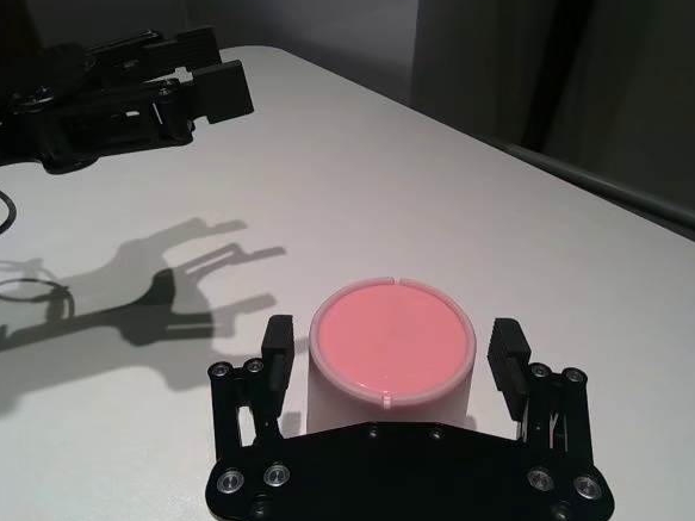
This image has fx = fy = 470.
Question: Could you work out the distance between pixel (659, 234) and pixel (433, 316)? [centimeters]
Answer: Roughly 26.8 cm.

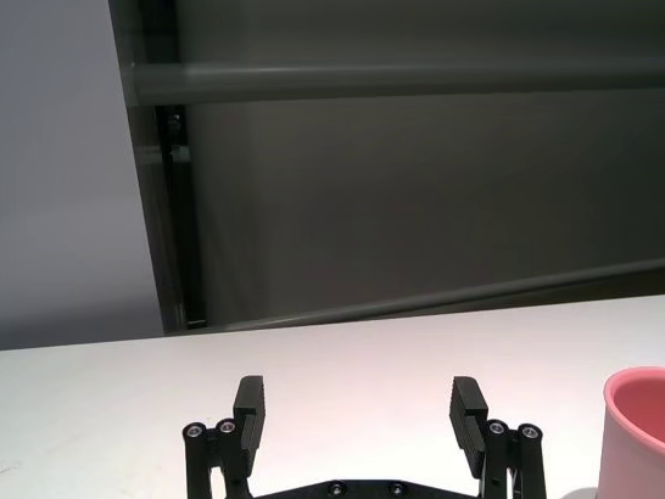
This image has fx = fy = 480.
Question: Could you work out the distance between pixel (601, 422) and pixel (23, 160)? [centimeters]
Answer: Roughly 50.1 cm.

